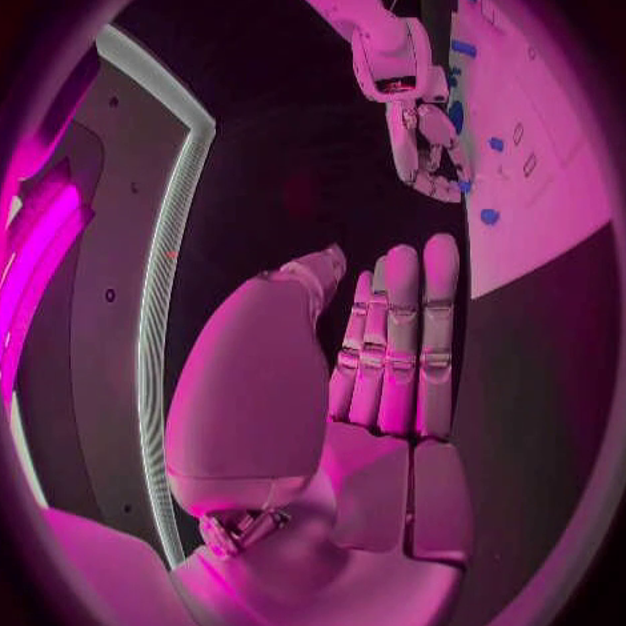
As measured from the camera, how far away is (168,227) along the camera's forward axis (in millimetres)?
1181

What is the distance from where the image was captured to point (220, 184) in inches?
44.93

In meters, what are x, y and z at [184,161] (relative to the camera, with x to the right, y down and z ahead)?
(-1.288, -1.214, 1.280)

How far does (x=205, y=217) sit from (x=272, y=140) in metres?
0.67

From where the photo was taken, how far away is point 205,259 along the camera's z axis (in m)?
1.08

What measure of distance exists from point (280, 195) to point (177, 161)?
4.543 feet

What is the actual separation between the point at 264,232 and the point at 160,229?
3.552 feet

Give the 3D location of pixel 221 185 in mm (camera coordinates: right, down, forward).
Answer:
(-690, -771, 1129)

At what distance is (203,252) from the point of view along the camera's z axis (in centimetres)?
110.9

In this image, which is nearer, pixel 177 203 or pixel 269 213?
pixel 269 213

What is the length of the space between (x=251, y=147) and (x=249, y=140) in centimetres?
9.2

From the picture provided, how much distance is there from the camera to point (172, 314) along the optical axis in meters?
1.22

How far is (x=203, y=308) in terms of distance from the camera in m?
1.04

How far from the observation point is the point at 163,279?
44.85 inches

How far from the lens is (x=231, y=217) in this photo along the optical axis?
1016 mm

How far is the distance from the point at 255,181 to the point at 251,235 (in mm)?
311

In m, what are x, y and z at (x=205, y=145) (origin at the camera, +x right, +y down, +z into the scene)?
(-1.179, -1.472, 1.439)

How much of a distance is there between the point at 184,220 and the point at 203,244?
0.49 m

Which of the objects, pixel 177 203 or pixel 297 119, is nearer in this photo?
pixel 297 119

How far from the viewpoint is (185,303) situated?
3.740 feet
